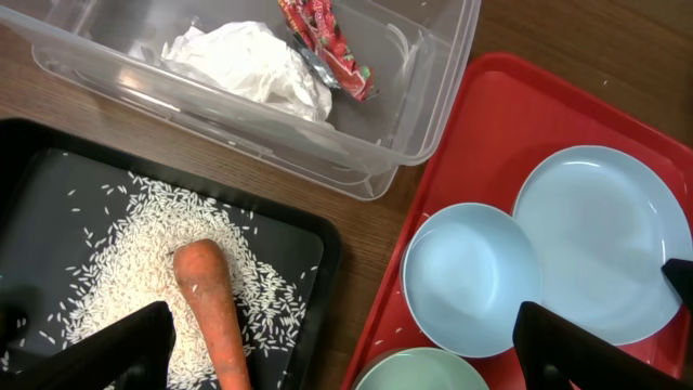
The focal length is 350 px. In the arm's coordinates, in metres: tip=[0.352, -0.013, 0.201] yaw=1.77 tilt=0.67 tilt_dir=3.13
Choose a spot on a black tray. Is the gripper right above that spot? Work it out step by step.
Black tray: pixel (54, 163)
Going straight down, the gripper lands at: (305, 281)
Error right in the image ≈ -0.206 m
Error up in the image ≈ 0.092 m
Image right, in the arm's axes = (cos(yaw), sin(yaw)) = (cos(1.77), sin(1.77)) = (-0.198, 0.980)
Image up, in the arm's axes = (-sin(yaw), cos(yaw)) = (-0.980, -0.198)
Move = error right × image right + error up × image up = -0.206 × (-0.198, 0.980) + 0.092 × (-0.980, -0.198) = (-0.049, -0.220) m
New position = tip + move = (0.352, -0.013) + (-0.049, -0.220) = (0.303, -0.233) m
Distance to move = √((-0.049)² + (-0.220)²) = 0.225 m
Lined up (within 0.02 m)? 0.225 ≥ 0.02, so no
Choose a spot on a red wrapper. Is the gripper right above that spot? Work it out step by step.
Red wrapper: pixel (311, 20)
Going straight down, the gripper lands at: (305, 281)
Error right in the image ≈ -0.005 m
Error up in the image ≈ 0.234 m
Image right, in the arm's axes = (cos(yaw), sin(yaw)) = (cos(1.77), sin(1.77)) = (-0.198, 0.980)
Image up, in the arm's axes = (-sin(yaw), cos(yaw)) = (-0.980, -0.198)
Move = error right × image right + error up × image up = -0.005 × (-0.198, 0.980) + 0.234 × (-0.980, -0.198) = (-0.228, -0.051) m
New position = tip + move = (0.352, -0.013) + (-0.228, -0.051) = (0.124, -0.064) m
Distance to move = √((-0.228)² + (-0.051)²) = 0.234 m
Lined up (within 0.02 m)? 0.234 ≥ 0.02, so no
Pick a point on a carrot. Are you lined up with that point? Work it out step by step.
Carrot: pixel (200, 269)
Going straight down, the gripper lands at: (305, 281)
Error right in the image ≈ -0.077 m
Error up in the image ≈ 0.011 m
Image right, in the arm's axes = (cos(yaw), sin(yaw)) = (cos(1.77), sin(1.77)) = (-0.198, 0.980)
Image up, in the arm's axes = (-sin(yaw), cos(yaw)) = (-0.980, -0.198)
Move = error right × image right + error up × image up = -0.077 × (-0.198, 0.980) + 0.011 × (-0.980, -0.198) = (0.004, -0.078) m
New position = tip + move = (0.352, -0.013) + (0.004, -0.078) = (0.356, -0.091) m
Distance to move = √(0.004² + (-0.078)²) = 0.078 m
Lined up (within 0.02 m)? 0.078 ≥ 0.02, so no
